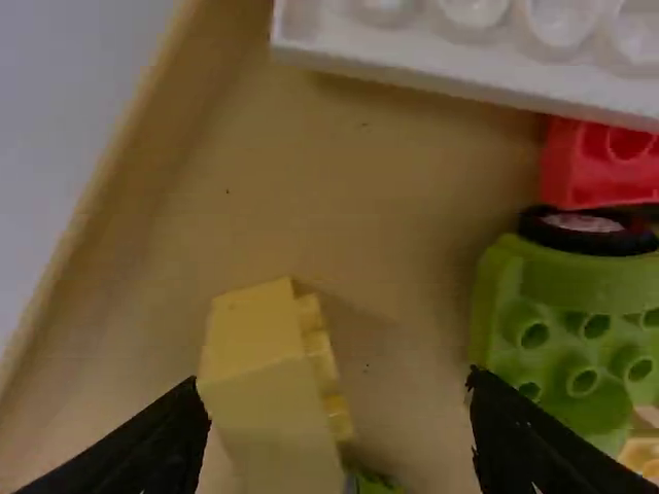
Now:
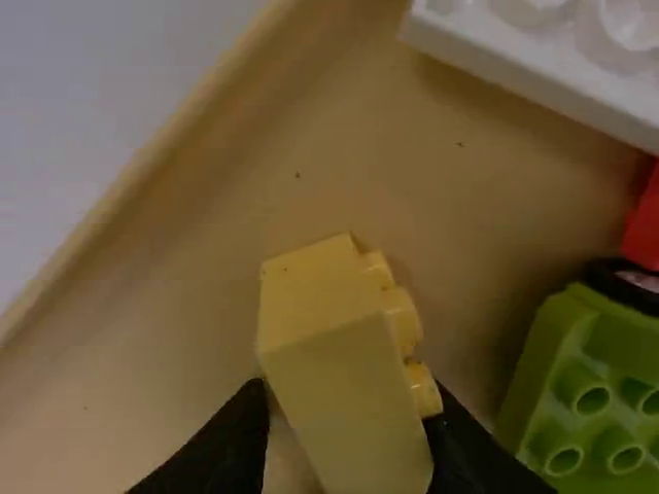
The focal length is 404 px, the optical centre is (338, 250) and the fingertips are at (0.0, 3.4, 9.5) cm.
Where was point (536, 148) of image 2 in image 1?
[439, 123]
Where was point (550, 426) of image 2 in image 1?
[505, 365]
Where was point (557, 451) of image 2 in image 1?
[517, 386]
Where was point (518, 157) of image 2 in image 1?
[424, 135]
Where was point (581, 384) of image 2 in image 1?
[520, 324]
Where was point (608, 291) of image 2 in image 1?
[535, 236]
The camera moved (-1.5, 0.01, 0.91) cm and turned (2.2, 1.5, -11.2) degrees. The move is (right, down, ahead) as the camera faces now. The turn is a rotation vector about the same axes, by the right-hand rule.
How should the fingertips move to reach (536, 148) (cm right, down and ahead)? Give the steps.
In image 1: (439, 123)
Lens distortion: small
Without the rotation = (439, 123) rotated by (-2.2, -1.5, 11.2) degrees = (448, 161)
Shift in x = 448 − 536 = -88 px
Pixels from centre = 448 − 338 = 110 px
Depth = (focal length × move right − pixels from centre × move ahead) ÷ shift = (404 × (-1.5) − 110 × 0.91) ÷ (-88) = (-606 − 100.1) ÷ (-88) = -706.1 ÷ (-88) = 8.0 cm
Right of the camera = (x − centre x) × depth ÷ focal length = (536 − 338) × 8.0 ÷ 404 = 3.9 cm
Down from the camera = (y − centre y) × depth ÷ focal length = (148 − 250) × 8.0 ÷ 404 = -2.0 cm
Offset = (right, down, depth) − fingertips = (3.9, -2.0, 8.0) − (0.0, 3.4, 9.5) = (3.9, -5.4, -1.5) cm
Between the fingers? no
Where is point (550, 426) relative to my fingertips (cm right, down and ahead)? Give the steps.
In image 1: (505, 365)
Lens distortion: small
Without the rotation = (505, 365) rotated by (-2.2, -1.5, 11.2) degrees = (468, 410)
Shift in x = 468 − 550 = -82 px
Pixels from centre = 468 − 338 = 130 px
Depth = (focal length × move right − pixels from centre × move ahead) ÷ shift = (404 × (-1.5) − 130 × 0.91) ÷ (-82) = (-606 − 118.3) ÷ (-82) = -724.3 ÷ (-82) = 8.8 cm
Right of the camera = (x − centre x) × depth ÷ focal length = (550 − 338) × 8.8 ÷ 404 = 4.6 cm
Down from the camera = (y − centre y) × depth ÷ focal length = (426 − 250) × 8.8 ÷ 404 = 3.8 cm
Offset = (right, down, depth) − fingertips = (4.6, 3.8, 8.8) − (0.0, 3.4, 9.5) = (4.6, 0.4, -0.7) cm
Between the fingers? maybe
